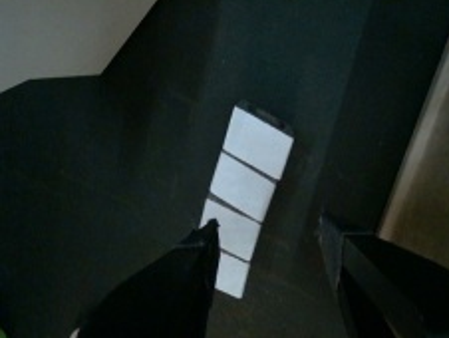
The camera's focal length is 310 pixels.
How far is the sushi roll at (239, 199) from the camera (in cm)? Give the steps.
Real size ~ 3.5 cm
Endpoints: (212, 190), (267, 208)
Size in the image = sqrt((267 - 212)**2 + (208 - 190)**2) = 58 px
Distance = focal length * real size / size in the image = 310 * 3.5 / 58 = 18.7 cm
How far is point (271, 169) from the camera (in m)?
0.191
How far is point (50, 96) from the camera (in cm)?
23.4
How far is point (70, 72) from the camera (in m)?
0.185
